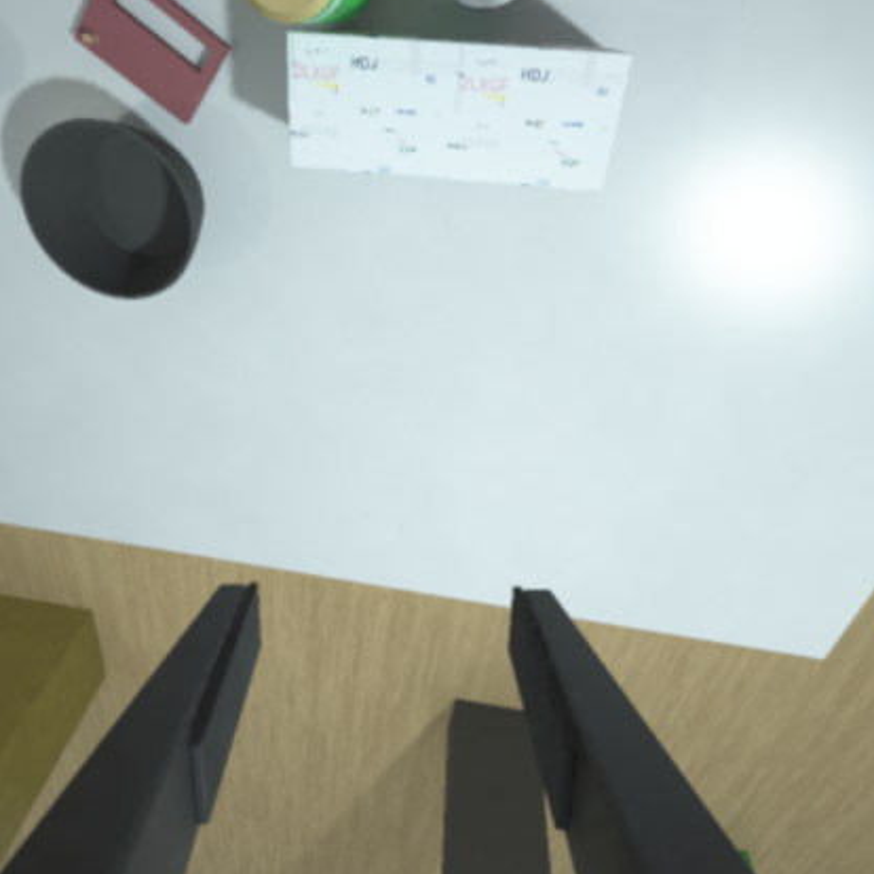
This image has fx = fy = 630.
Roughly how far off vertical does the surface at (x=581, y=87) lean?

90°

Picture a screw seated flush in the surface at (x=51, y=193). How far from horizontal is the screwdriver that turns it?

15°

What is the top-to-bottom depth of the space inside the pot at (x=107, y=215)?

2.0 inches

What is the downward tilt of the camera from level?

55°

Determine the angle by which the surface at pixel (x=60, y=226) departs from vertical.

15°

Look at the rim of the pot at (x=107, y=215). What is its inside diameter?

4.8 inches

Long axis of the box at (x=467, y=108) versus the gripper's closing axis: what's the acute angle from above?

2°

